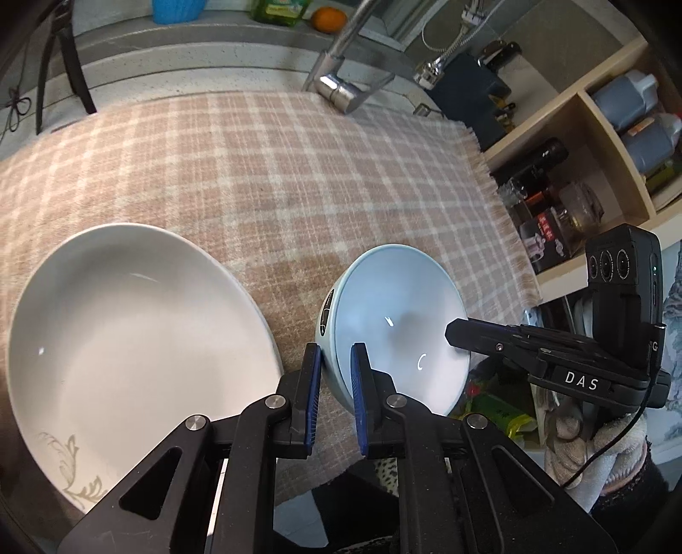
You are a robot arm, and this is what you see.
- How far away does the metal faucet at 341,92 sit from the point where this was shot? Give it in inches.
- Approximately 11.3 inches.
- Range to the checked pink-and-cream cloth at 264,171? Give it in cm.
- It's 22.9 centimeters away.
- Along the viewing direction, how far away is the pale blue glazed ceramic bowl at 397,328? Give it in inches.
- It's about 6.7 inches away.
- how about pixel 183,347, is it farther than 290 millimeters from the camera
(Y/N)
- N
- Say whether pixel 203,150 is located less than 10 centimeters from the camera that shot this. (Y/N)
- N
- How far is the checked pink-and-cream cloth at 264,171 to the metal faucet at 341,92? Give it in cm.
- Looks like 18.0 centimeters.
